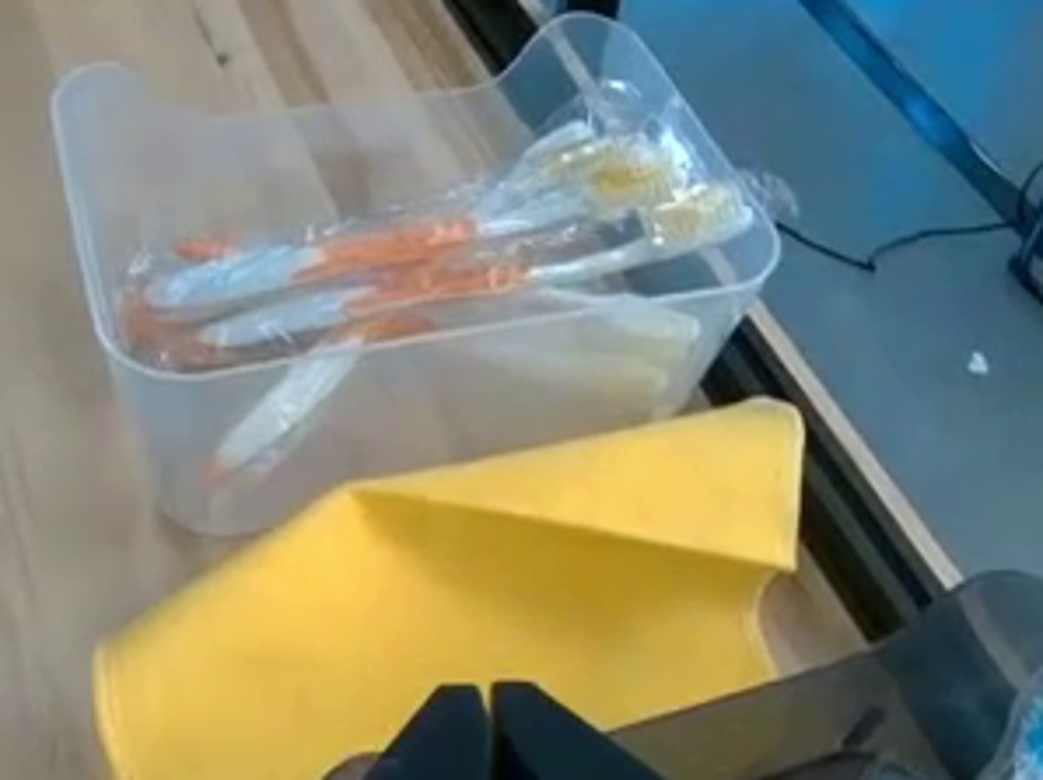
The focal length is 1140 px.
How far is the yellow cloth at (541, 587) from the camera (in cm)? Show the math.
Actual size: about 20.4 cm
Opposite edges: (103, 742), (799, 496)
Apparent size = sqrt((799 - 103)^2 + (742 - 496)^2) = 738 px
Depth = focal length * actual size / apparent size = 1140 * 20.4 / 738 = 31.5 cm
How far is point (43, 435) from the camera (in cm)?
37.0
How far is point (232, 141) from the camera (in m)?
0.462
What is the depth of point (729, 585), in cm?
33.1
